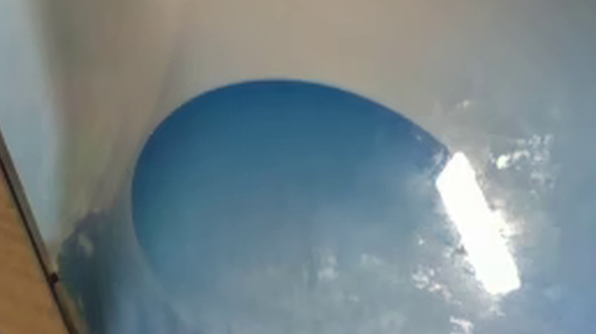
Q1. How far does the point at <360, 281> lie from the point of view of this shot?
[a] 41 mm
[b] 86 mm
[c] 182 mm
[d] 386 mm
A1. b

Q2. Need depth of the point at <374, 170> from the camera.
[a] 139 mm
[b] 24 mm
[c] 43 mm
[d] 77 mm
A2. d

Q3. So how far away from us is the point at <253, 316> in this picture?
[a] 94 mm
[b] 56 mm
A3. a

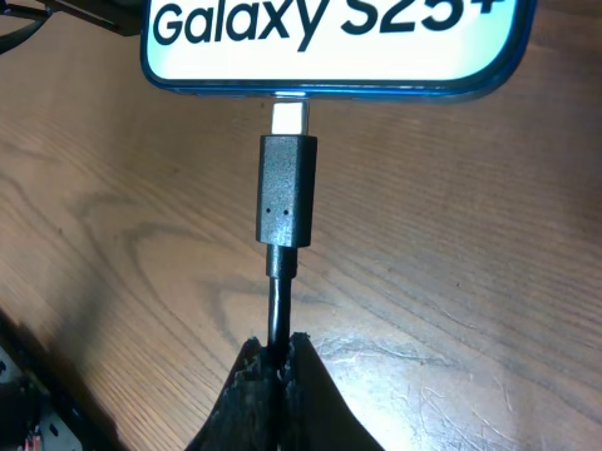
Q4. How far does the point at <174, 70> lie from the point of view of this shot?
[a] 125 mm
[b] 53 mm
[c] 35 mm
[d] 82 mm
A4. d

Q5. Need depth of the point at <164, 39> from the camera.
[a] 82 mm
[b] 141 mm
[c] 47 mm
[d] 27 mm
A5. a

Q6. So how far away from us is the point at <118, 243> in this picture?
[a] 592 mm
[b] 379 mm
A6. b

